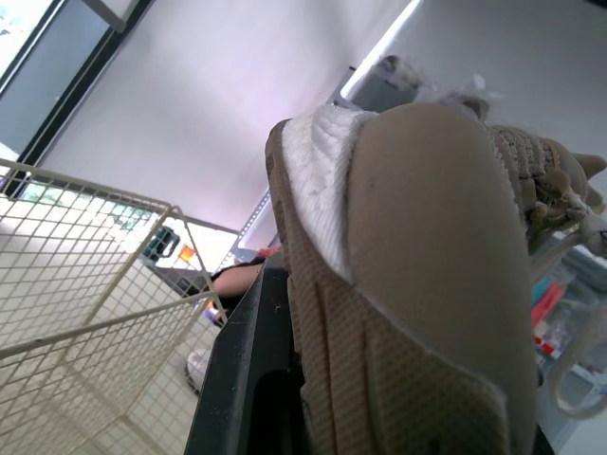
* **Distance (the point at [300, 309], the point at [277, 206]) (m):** 0.022
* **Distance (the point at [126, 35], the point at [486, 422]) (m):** 1.063
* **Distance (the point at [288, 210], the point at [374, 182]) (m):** 0.016
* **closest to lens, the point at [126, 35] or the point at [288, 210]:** point at [288, 210]
